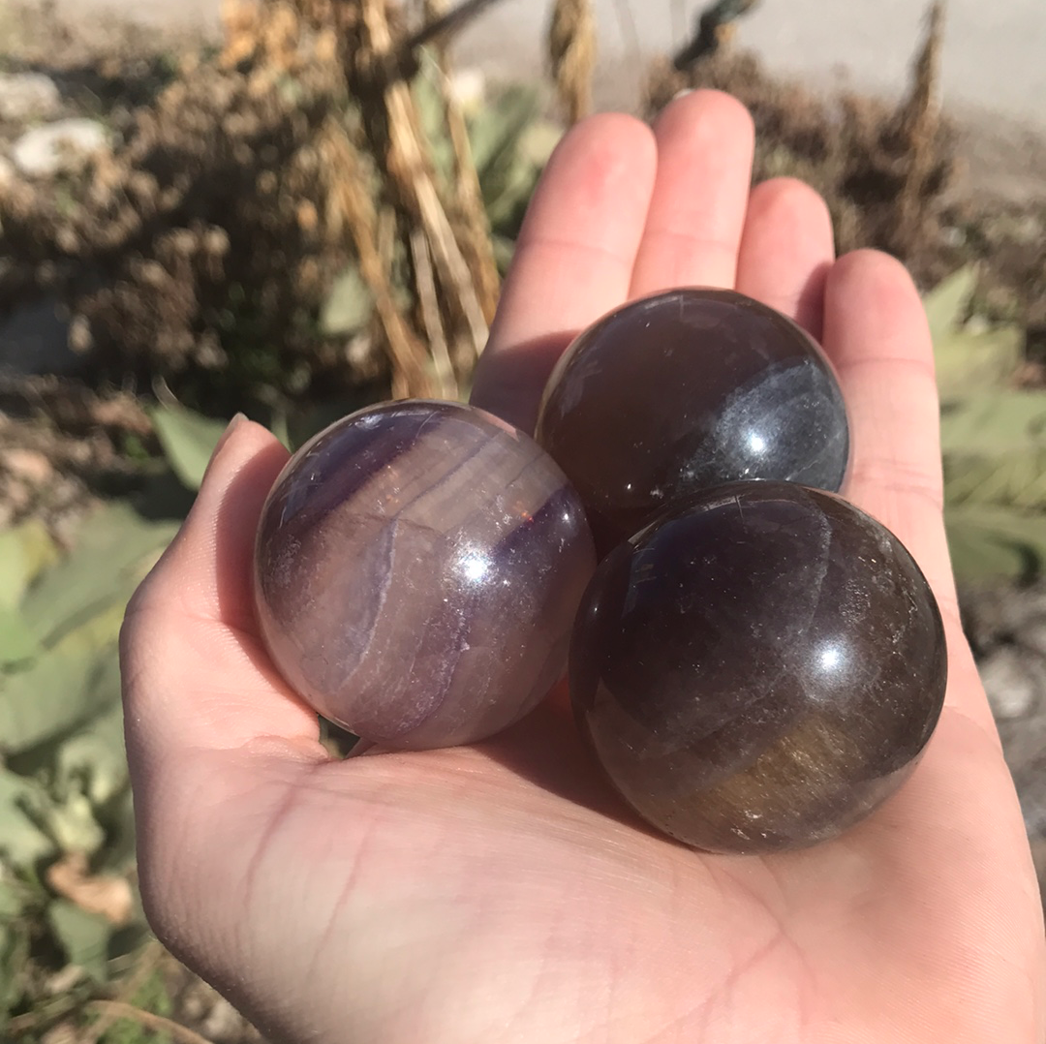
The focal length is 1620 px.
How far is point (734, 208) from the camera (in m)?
0.771
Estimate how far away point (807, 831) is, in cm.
54.2
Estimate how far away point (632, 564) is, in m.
0.553
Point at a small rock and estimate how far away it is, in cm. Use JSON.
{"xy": [59, 146], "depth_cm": 105.3}
